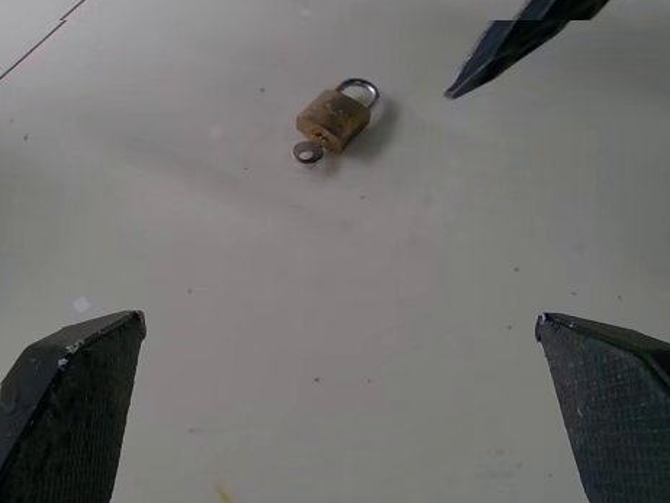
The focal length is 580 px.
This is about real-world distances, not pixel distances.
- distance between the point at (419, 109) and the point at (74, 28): 17.8 centimetres
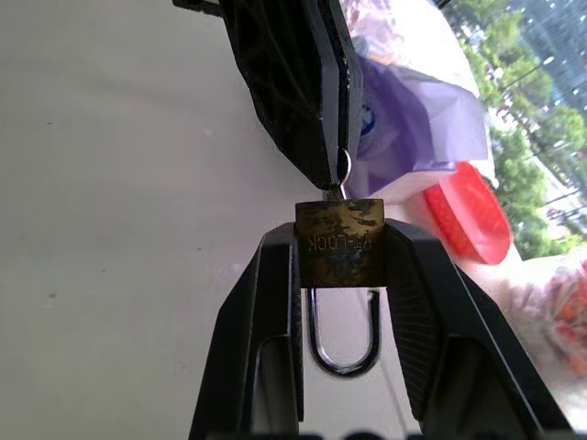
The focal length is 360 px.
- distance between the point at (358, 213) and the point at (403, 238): 1.4 centimetres
